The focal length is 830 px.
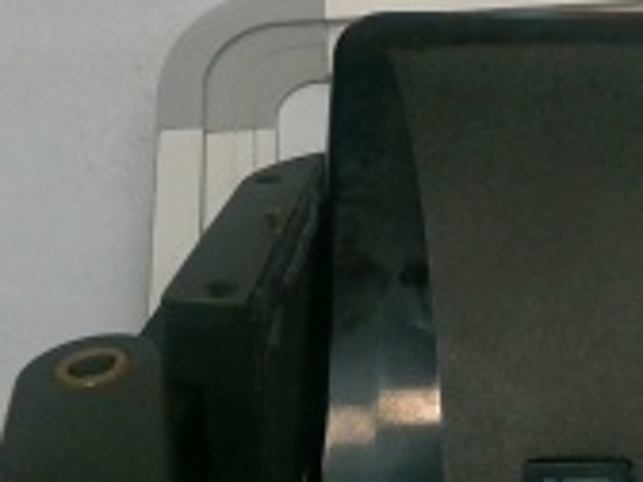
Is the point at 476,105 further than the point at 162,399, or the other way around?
the point at 476,105

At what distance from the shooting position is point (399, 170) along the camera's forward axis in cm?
8.8

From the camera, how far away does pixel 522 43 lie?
92mm

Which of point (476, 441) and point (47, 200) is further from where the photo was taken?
point (47, 200)

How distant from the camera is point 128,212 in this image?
5.37 inches

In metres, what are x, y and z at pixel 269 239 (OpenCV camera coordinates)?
(-0.005, 0.000, 0.080)

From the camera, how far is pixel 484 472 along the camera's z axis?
0.073 meters

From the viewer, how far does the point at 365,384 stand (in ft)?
0.257

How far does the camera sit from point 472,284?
0.266ft

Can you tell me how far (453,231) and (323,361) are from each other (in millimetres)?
18

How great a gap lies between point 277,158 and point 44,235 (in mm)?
39

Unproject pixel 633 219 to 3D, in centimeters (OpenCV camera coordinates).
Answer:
(3.2, -0.2, 8.2)

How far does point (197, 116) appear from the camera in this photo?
12.7 cm

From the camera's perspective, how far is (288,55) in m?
0.131

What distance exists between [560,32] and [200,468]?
6.0cm

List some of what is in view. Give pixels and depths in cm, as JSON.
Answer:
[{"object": "eraser", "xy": [564, 380], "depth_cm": 7.5}]
